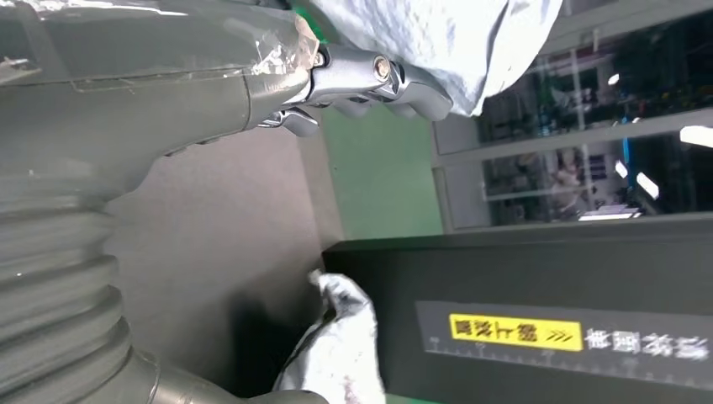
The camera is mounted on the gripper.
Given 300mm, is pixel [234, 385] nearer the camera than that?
yes
